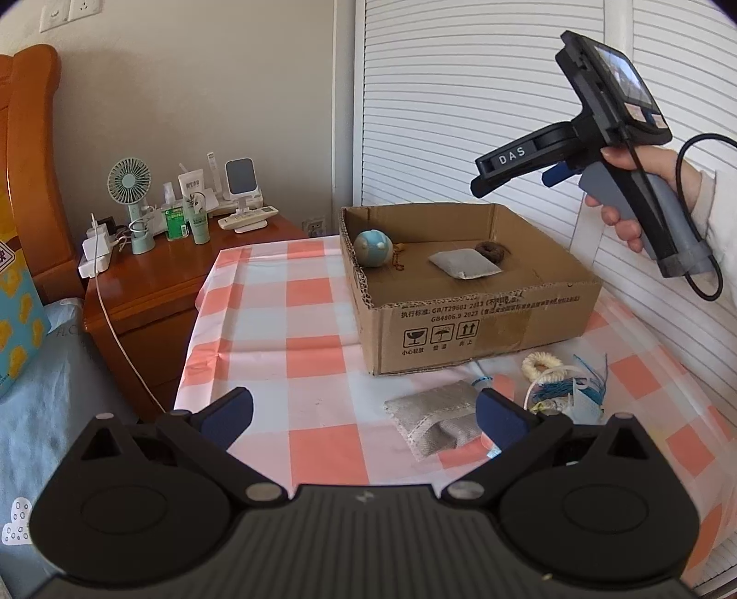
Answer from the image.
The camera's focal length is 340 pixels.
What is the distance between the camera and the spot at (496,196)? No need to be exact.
665mm
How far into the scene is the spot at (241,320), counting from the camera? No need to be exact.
365mm
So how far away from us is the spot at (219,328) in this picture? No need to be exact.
351mm
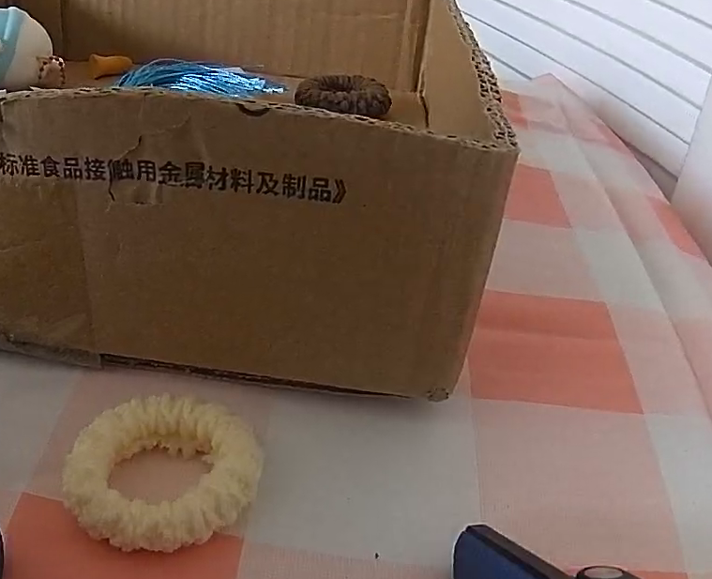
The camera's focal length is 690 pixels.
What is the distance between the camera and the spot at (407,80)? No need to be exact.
381mm
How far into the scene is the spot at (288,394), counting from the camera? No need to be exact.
190mm
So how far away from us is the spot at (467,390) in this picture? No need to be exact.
201mm
